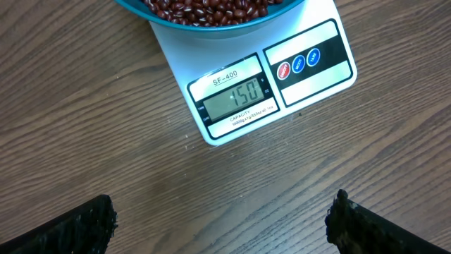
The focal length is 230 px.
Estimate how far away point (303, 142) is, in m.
0.23
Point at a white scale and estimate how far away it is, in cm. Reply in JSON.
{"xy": [252, 76], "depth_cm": 20.3}
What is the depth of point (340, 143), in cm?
22.5
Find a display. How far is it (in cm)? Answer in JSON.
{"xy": [244, 94], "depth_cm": 20.6}
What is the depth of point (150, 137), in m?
0.22
